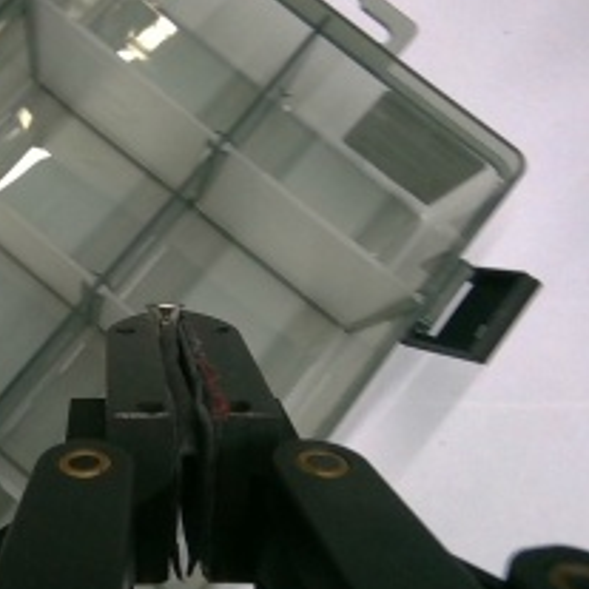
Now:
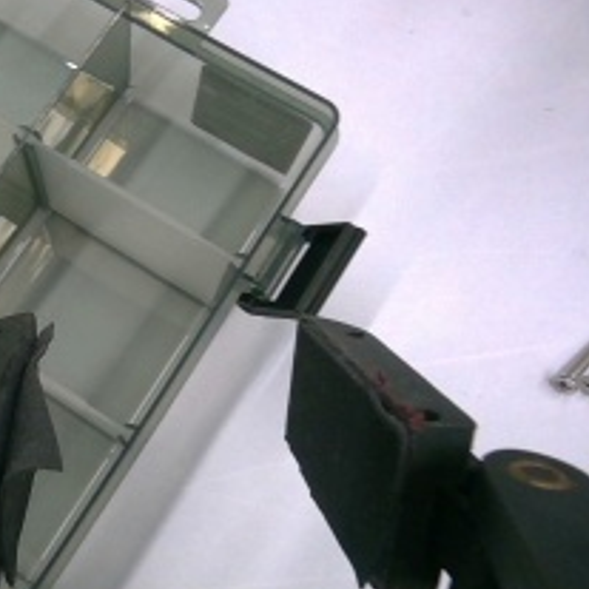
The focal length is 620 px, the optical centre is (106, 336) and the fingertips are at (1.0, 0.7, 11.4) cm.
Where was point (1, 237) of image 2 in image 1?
[154, 234]
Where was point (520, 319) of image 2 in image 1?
out of view
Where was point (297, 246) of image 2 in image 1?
[457, 284]
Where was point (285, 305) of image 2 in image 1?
[453, 344]
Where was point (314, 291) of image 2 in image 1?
[491, 337]
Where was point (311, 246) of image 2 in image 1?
[474, 287]
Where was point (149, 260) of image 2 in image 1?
[296, 276]
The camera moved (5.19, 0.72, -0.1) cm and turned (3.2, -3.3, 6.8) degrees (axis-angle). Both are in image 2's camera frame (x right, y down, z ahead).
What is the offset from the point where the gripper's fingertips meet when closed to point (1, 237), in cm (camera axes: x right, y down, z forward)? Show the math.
Same point in image 1: (154, 234)
Lens distortion: small
Corrected for the turn = (154, 234) rotated by (-3.2, 3.3, -6.8) degrees = (179, 262)
Shift in x = 179 - 1 = 178 px
Pixels from centre = 179 - 106 = 73 px
Depth = (focal length · move right - pixels from centre · move ahead) / shift = (620 · 5.19 - 73 · (-0.1)) / 178 = (3217.8 - (-7.3)) / 178 = 3225.1 / 178 = 18.1 cm
Right of the camera = (x - centre x) · depth / focal length = (1 - 106) · 18.1 / 620 = -3.1 cm
Down from the camera = (y - centre y) · depth / focal length = (237 - 336) · 18.1 / 620 = -2.9 cm
Offset = (right, down, depth) - fingertips = (-3.1, -2.9, 18.1) - (1.0, 0.7, 11.4) = (-4.1, -3.6, 6.7) cm
Would the fingertips close on that exact spot? no
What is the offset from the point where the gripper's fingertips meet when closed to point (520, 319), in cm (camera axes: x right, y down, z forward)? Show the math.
Same point in image 1: out of view, so can't triangulate
Depth by eye ≈ 18.6 cm
Right of the camera ≈ 12.6 cm
Down from the camera ≈ -0.5 cm
Offset = (right, down, depth) - fingertips = (12.6, -0.5, 18.6) - (1.0, 0.7, 11.4) = (11.6, -1.2, 7.2) cm
Would the fingertips close on that exact spot? no
